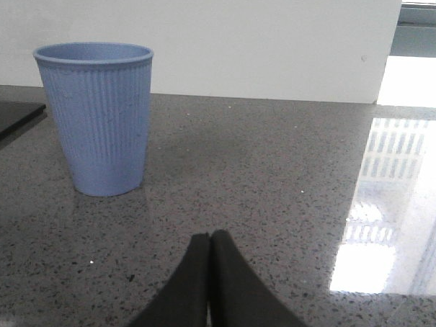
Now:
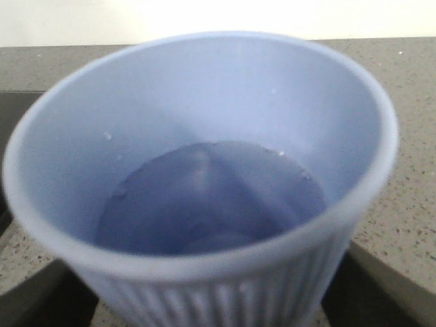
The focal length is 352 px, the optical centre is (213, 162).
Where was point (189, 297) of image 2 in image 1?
[86, 81]
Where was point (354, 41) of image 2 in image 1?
[216, 97]
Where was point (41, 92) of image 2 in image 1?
[8, 102]
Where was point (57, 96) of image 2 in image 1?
[48, 49]
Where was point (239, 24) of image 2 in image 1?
hidden
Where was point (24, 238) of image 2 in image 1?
out of view
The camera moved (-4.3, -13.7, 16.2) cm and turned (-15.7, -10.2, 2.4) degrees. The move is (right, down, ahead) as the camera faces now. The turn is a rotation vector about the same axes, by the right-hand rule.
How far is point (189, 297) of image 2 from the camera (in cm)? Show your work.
In image 1: (86, 81)
Lens distortion: small
Without the rotation = (86, 81) rotated by (15.7, 10.2, -2.4) degrees = (139, -19)
Shift in y = -19 - 297 = -316 px
Pixels from centre = -19 - 162 = -181 px
Depth = (focal length × move down - pixels from centre × move ahead) / shift = (352 × (-13.7) - (-181) × 16.2) / (-316) = (-4822.4 - (-2932.2)) / (-316) = -1890.2 / (-316) = 6.0 cm
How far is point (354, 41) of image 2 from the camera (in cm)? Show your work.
In image 1: (216, 97)
Lens distortion: small
Without the rotation = (216, 97) rotated by (15.7, 10.2, -2.4) degrees = (278, -15)
Shift in x = 278 - 354 = -76 px
Pixels from centre = 278 - 213 = 65 px
Depth = (focal length × move right - pixels from centre × move ahead) / shift = (352 × (-4.3) - 65 × 16.2) / (-76) = (-1513.6 - 1053) / (-76) = -2566.6 / (-76) = 33.8 cm
